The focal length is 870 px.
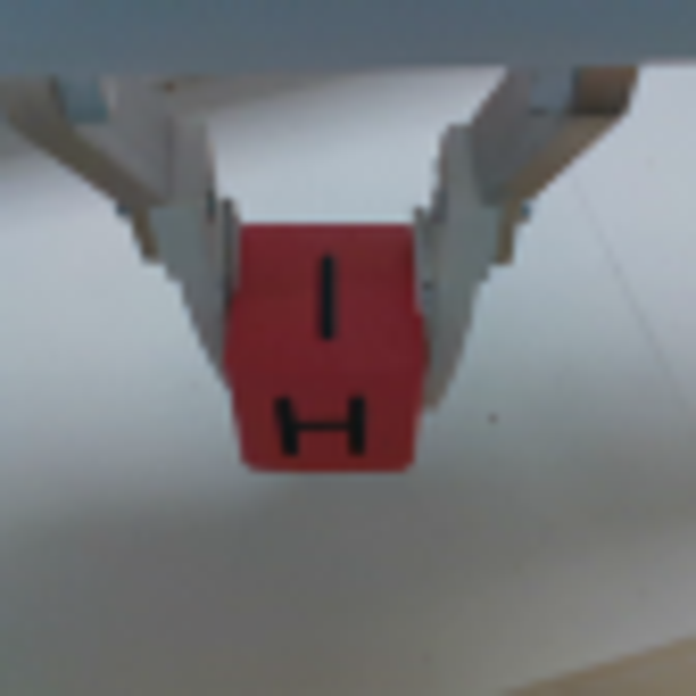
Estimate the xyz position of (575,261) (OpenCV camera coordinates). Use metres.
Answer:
(0.064, -0.026, 0.256)

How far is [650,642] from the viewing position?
20.3cm

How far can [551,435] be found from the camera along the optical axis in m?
0.230

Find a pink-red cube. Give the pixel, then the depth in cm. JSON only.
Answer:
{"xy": [343, 368], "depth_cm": 17.8}

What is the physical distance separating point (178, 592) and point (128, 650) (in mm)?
17

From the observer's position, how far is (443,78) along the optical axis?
0.293 meters

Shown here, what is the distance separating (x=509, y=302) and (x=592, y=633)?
9.3cm

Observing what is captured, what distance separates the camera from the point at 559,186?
270 mm

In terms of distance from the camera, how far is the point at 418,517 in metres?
0.221

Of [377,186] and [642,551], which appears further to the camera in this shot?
[377,186]

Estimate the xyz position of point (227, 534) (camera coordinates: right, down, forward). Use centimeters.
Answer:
(-3.2, 4.7, 22.1)

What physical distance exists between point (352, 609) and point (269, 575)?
22 millimetres

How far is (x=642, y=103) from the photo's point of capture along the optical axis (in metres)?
0.283

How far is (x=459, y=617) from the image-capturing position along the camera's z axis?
0.683 feet

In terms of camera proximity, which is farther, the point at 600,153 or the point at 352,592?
the point at 600,153

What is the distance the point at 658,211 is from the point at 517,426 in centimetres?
8.4

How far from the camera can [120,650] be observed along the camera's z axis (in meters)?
0.207
